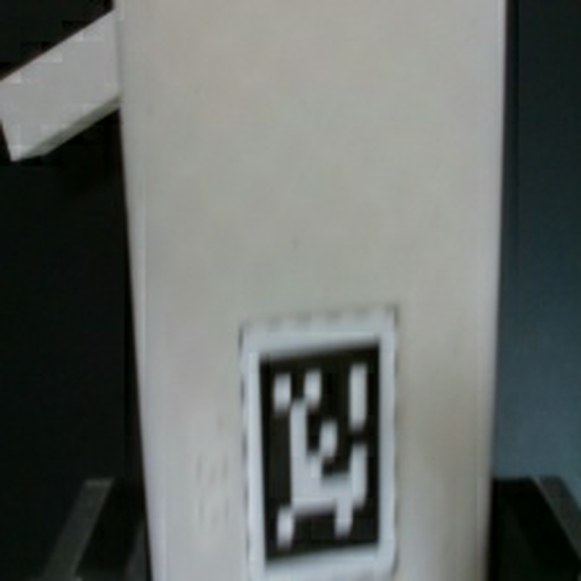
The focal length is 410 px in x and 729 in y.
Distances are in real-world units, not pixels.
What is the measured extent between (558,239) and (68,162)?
27.5 cm

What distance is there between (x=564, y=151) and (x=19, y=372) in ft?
1.039

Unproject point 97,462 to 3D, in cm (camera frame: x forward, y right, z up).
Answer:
(24.4, -11.7, -5.9)

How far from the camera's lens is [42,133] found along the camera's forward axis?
0.617 ft

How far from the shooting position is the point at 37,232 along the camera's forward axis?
0.737 feet

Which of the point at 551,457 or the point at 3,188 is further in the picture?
the point at 551,457

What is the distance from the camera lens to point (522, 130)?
0.228 m

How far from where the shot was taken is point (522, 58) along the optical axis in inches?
8.79

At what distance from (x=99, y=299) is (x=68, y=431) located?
1.98 inches

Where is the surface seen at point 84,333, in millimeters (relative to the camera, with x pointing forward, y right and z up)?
(233, -119, -15)

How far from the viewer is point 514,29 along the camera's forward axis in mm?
221

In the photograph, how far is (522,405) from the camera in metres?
0.250

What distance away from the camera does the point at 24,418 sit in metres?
0.239

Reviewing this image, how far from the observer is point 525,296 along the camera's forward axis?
0.791 feet

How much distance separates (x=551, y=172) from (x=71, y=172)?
0.265 m

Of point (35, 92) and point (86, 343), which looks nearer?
point (35, 92)

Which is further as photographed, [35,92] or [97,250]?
[97,250]
